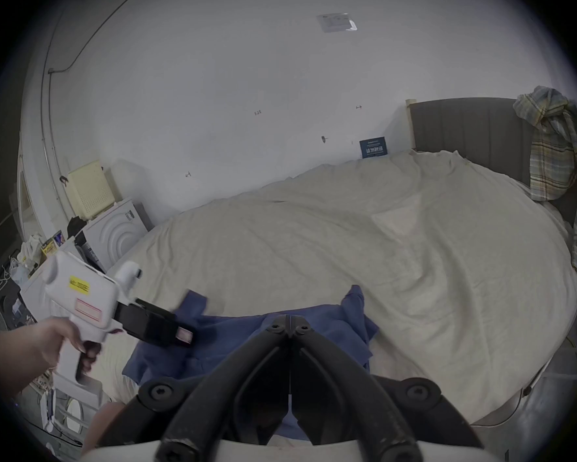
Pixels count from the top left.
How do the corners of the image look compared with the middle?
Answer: The corners are darkened, while the middle is brighter.
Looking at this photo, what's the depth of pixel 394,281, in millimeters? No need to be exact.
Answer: 261mm
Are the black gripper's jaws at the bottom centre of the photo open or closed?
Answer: The gripper's jaws are closed, with their tips together.
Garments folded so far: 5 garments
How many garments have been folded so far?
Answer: 5 garments
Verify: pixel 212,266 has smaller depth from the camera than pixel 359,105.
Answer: yes
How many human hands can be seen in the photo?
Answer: One human hand can be seen.
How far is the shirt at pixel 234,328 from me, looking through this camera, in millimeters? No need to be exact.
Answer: 273mm
